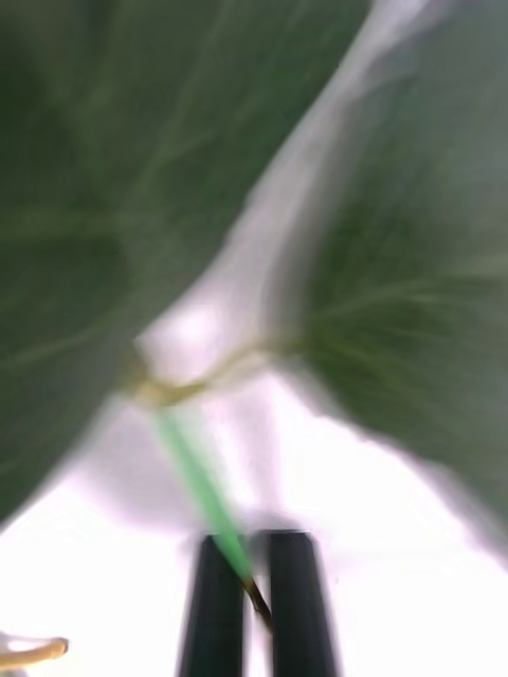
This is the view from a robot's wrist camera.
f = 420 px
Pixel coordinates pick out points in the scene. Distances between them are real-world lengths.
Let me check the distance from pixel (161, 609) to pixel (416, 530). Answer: 72 millimetres.
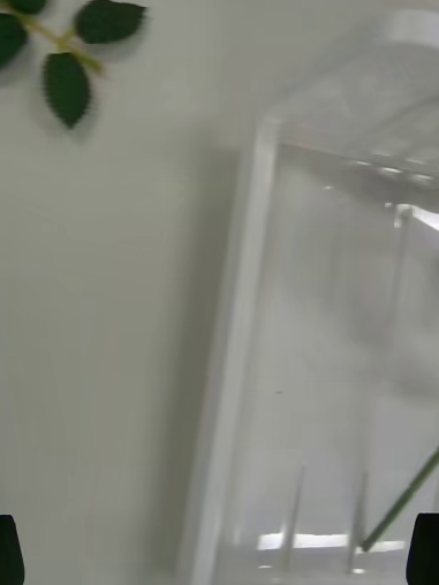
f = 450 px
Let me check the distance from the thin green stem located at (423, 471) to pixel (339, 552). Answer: 81 millimetres.
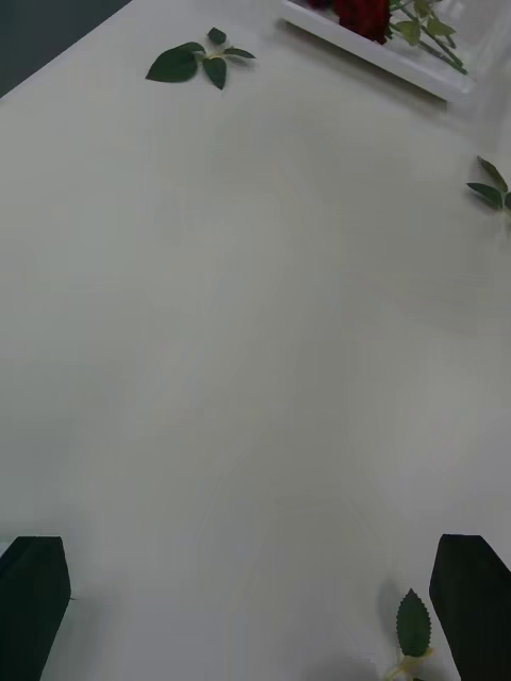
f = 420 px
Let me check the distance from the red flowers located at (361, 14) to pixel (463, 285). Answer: 471 millimetres.
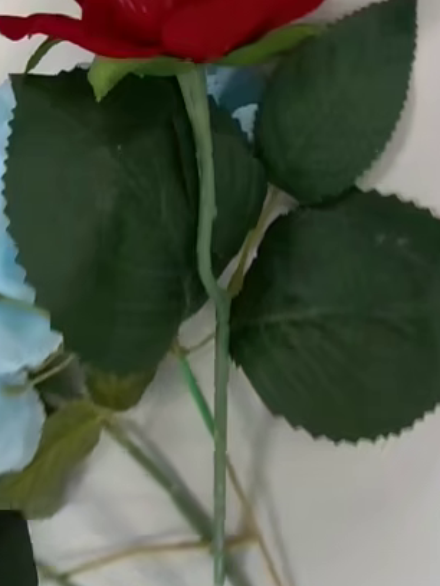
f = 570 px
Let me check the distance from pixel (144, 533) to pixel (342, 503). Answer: 111 millimetres.
